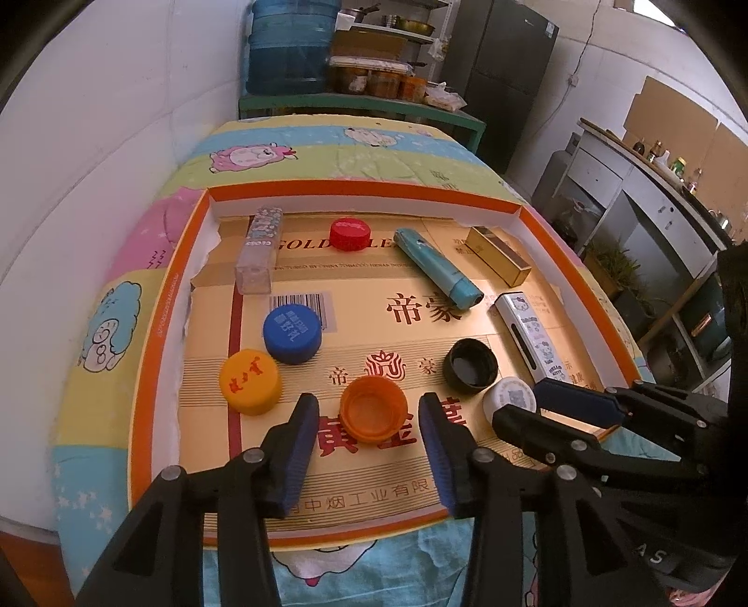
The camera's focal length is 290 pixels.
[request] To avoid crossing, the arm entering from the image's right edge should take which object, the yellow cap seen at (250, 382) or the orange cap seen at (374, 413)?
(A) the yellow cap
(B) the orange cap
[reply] B
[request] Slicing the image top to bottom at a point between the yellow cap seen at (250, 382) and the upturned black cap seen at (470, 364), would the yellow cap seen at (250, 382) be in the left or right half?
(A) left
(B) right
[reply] A
